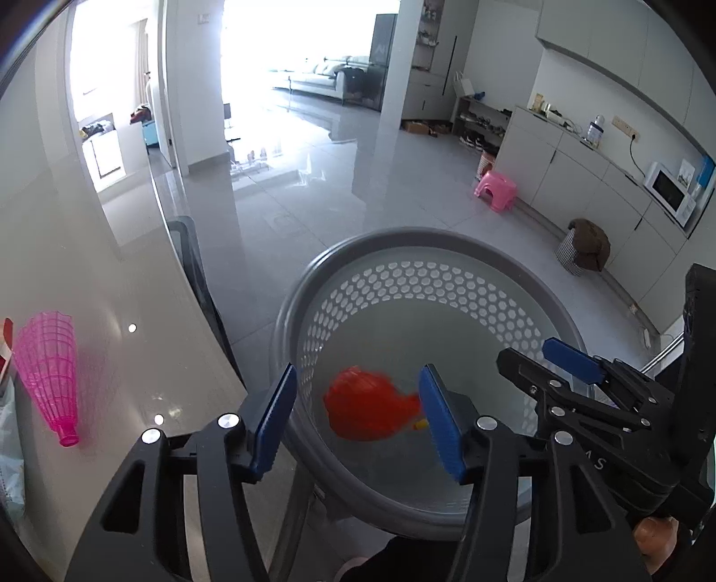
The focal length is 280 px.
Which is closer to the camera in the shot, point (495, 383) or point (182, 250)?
point (495, 383)

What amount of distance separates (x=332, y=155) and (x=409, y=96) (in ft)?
5.168

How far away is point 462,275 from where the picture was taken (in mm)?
265

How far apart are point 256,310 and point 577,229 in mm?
1980

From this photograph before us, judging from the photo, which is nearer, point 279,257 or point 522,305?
point 522,305

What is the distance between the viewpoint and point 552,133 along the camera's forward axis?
4.539 ft

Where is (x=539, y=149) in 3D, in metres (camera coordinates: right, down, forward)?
(1.388, -1.159, 1.541)

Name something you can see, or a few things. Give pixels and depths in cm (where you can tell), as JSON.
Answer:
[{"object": "grey perforated basket", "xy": [403, 237], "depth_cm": 25.4}, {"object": "microwave", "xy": [671, 195]}, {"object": "red plastic bag", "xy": [367, 410]}, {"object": "covered bin", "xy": [584, 246], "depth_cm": 132.5}, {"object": "pink mesh cone", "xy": [47, 363]}, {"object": "pink stool", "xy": [495, 190], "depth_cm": 179.2}]

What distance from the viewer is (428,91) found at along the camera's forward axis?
2.693m

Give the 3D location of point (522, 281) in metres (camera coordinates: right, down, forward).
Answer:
(0.154, -0.017, 0.226)

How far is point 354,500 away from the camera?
0.099m

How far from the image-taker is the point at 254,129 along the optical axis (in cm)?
254.3

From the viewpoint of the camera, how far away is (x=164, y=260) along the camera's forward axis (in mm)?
166

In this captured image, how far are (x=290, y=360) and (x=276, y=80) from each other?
6428 millimetres

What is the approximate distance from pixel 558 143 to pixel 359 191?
5.207 ft

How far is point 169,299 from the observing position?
146 mm

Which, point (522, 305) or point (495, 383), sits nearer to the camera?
point (522, 305)

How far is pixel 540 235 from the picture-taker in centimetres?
174.6
